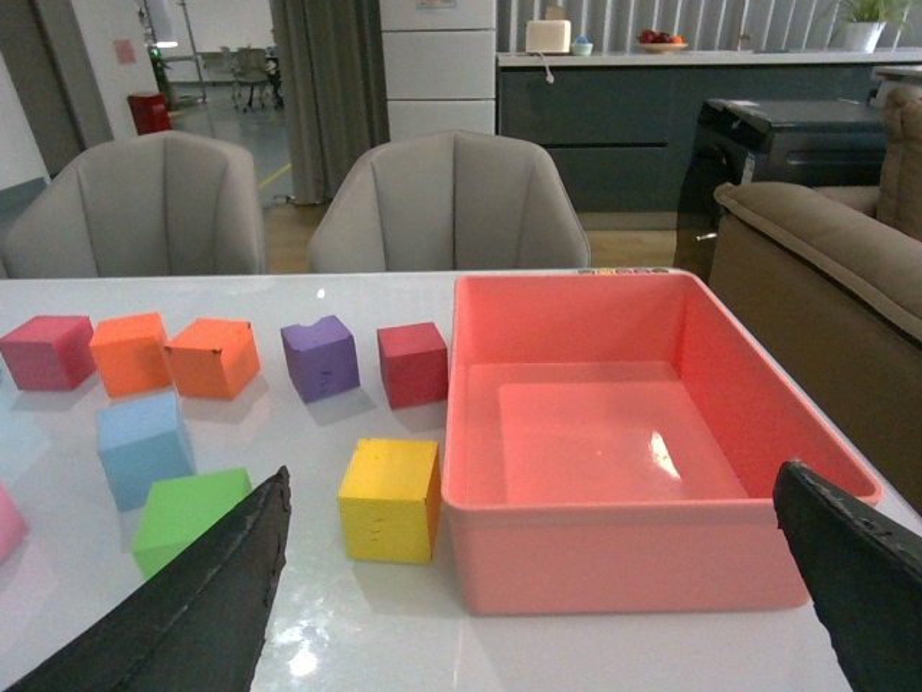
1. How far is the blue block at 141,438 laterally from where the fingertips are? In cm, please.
left: 25.0 centimeters
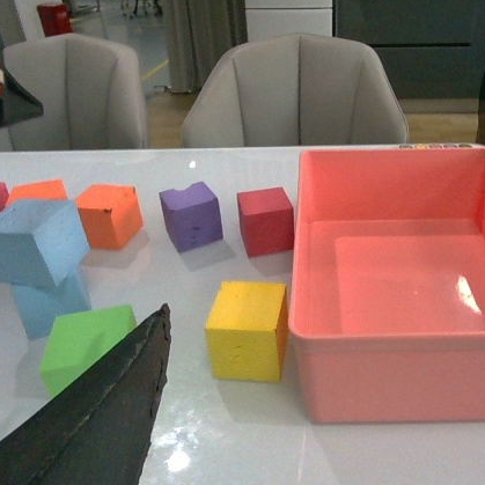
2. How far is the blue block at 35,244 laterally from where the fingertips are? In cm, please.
left: 23.9 centimeters
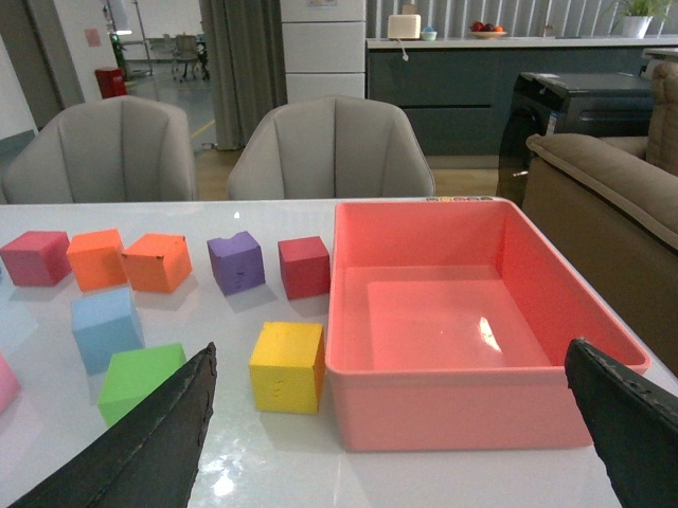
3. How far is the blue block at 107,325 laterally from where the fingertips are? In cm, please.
left: 24.8 centimeters
